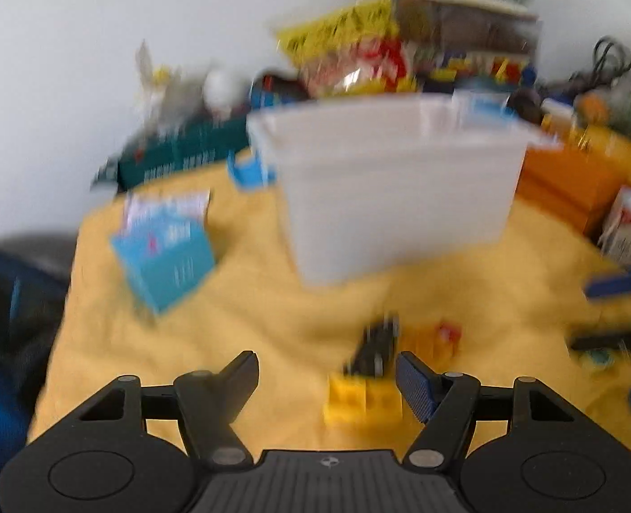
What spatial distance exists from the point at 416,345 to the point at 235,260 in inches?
7.90

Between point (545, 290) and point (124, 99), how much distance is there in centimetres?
78.8

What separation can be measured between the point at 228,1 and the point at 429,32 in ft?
1.30

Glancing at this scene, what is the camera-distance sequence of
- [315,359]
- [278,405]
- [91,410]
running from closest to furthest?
1. [91,410]
2. [278,405]
3. [315,359]

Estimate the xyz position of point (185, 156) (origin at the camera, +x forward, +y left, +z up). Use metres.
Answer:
(0.515, 0.217, 0.170)

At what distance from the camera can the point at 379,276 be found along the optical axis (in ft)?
0.99

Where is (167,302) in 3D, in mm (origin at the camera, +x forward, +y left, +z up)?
(291, 140, -41)

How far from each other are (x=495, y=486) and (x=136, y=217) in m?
0.43

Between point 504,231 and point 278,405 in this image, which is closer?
point 278,405

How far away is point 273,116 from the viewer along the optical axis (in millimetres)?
341

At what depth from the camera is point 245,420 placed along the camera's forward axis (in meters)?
0.20

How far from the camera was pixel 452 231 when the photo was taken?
303 mm

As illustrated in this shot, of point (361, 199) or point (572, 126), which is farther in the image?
point (572, 126)

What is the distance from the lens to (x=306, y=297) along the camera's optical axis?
29.0 centimetres

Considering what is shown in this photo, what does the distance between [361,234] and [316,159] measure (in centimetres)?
8.4

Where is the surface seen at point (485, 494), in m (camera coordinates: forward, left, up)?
(0.042, -0.030, -0.041)

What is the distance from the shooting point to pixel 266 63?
0.62 m

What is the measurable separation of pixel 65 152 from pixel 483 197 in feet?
2.61

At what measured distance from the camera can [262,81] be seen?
0.57 metres

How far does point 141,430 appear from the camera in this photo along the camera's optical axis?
0.06 metres

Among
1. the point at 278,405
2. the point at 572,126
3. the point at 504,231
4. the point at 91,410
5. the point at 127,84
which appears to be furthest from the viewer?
the point at 127,84

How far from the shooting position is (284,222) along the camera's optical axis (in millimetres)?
303

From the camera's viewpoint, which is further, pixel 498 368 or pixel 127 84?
pixel 127 84
